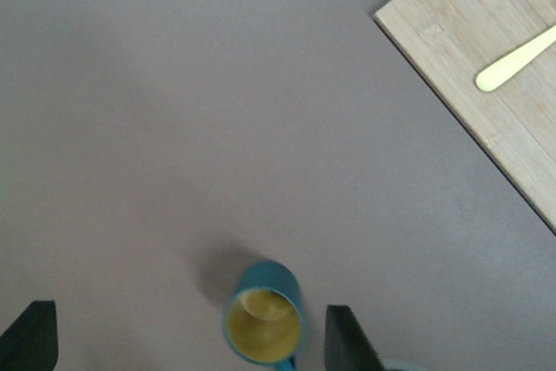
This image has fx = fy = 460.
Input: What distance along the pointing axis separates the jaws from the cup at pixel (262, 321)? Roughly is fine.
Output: roughly 0.35m
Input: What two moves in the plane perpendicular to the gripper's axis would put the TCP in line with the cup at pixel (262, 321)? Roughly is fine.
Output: 0.06m to the right and 0.16m down
